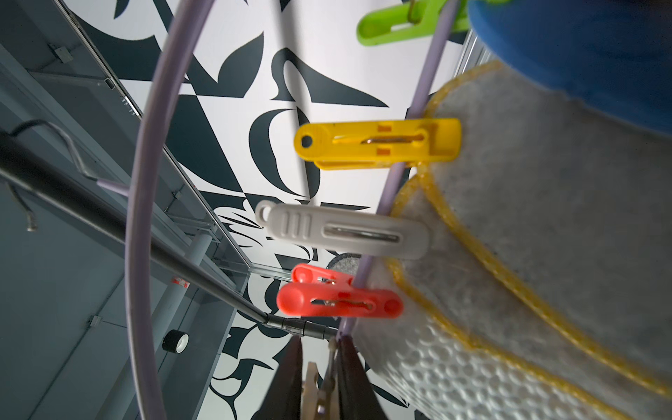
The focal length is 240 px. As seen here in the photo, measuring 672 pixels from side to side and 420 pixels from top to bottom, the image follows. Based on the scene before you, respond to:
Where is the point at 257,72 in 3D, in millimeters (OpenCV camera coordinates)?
(-95, -185, 334)

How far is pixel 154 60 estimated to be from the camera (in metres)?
0.350

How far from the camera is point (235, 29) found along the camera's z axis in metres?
0.298

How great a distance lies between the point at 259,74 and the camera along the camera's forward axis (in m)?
0.336

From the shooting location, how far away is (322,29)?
0.279 meters

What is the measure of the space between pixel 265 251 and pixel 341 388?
0.801 m

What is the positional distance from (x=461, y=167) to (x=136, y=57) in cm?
47.1

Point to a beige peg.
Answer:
(312,382)

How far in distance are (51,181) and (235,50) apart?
0.264m

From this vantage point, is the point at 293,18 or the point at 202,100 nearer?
the point at 293,18

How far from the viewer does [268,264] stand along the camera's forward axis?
37.47 inches

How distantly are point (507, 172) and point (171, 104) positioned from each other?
10.9cm

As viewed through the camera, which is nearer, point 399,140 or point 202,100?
point 399,140

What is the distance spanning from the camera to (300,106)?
1.192 feet

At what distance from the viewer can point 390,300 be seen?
0.087m

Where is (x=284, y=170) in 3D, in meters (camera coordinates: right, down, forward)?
(-0.081, -0.079, 0.485)

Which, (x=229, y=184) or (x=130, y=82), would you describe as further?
(x=229, y=184)

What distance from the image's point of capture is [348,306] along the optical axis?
86 mm
